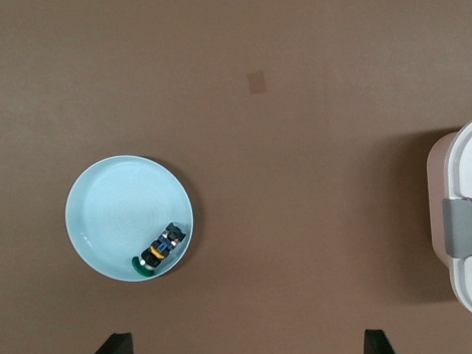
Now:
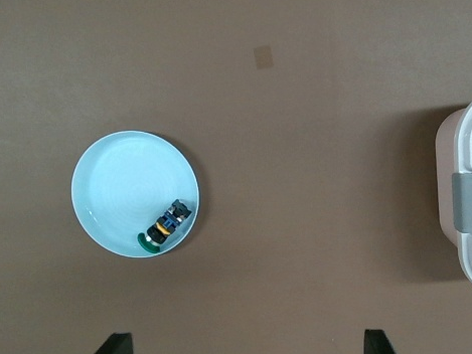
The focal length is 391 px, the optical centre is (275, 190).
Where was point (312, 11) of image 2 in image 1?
[304, 38]
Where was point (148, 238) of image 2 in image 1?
[142, 262]
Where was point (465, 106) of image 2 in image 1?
[454, 130]
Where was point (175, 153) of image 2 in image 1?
[169, 177]
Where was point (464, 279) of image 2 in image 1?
[455, 301]
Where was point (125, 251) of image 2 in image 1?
[119, 275]
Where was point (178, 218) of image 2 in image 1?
[172, 242]
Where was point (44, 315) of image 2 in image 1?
[37, 339]
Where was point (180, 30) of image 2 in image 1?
[175, 56]
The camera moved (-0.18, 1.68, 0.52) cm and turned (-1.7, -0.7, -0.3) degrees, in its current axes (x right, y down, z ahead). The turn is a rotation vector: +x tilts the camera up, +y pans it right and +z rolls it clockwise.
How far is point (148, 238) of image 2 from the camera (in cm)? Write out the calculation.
Same point in image 1: (142, 262)
Lens distortion: small
With the camera's turn undone = (142, 262) rotated by (1.7, 0.7, 0.3) degrees = (148, 249)
Parallax in y = 249 - 238 = 11 px
Pixels from centre = 249 - 190 = 59 px
Depth = (focal length × move down - pixels from centre × move ahead) / parallax = (391 × 1.68 - 59 × 0.52) / 11 = (656.88 - 30.68) / 11 = 626.2 / 11 = 56.9 cm
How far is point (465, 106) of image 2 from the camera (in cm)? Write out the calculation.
Same point in image 1: (454, 130)
Lens distortion: small
With the camera's turn undone = (454, 130) rotated by (1.7, 0.7, 0.3) degrees = (461, 119)
Parallax in y = 119 - 106 = 13 px
Pixels from centre = 119 - 190 = -71 px
Depth = (focal length × move down - pixels from centre × move ahead) / parallax = (391 × 1.68 - (-71) × 0.52) / 13 = (656.88 - (-36.92)) / 13 = 693.8 / 13 = 53.4 cm
